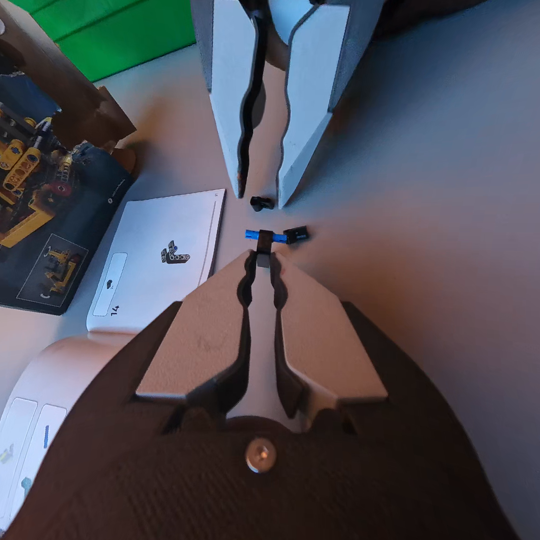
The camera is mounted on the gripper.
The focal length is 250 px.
**Question:** I need to know: is the point at (x=431, y=240) over 30 centimetres from the camera? True or false?
**Answer:** False.

**Question:** Work out how far the point at (x=250, y=73) is from the camera's viewpoint. I need it in centimetres.
**Answer:** 14 centimetres.

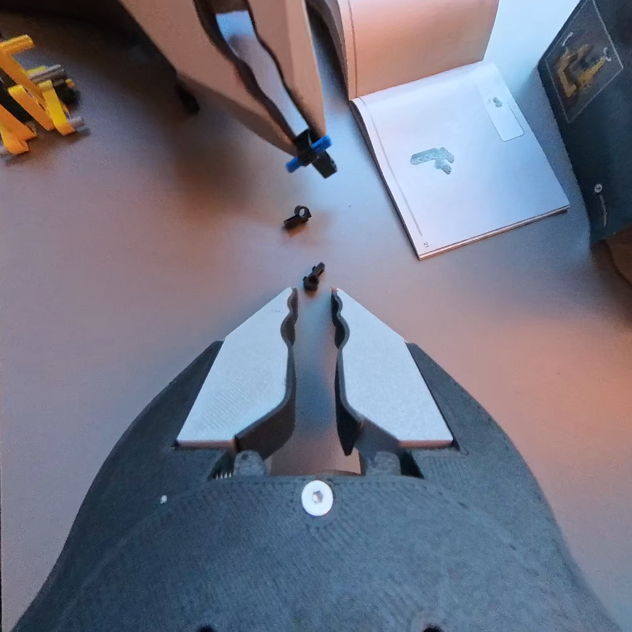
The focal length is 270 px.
**Question:** I need to know: is the point at (x=234, y=7) over 30 centimetres from the camera? True or false?
**Answer:** False.

**Question:** Work out how far the point at (x=465, y=406) is from the camera's viewpoint. I need it in centimetres.
**Answer:** 7 centimetres.

